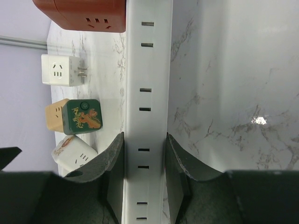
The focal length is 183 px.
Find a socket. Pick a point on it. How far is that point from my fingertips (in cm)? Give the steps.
Where the fingertips would meet: pixel (146, 138), depth ~ 14.9 cm
Socket: pixel (147, 70), depth ~ 12.0 cm
Ahead = object depth - fingertip depth = 12.0 - 14.9 = -2.9 cm
Right of the fingertips ~ 0.1 cm
Down from the fingertips ~ -4.9 cm
Total distance = sqrt(ahead**2 + right**2 + down**2) = sqrt((-2.9)**2 + 0.1**2 + (-4.9)**2) = 5.7 cm
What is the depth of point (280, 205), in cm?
3.0
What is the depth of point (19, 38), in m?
0.79
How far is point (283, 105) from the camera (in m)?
0.10
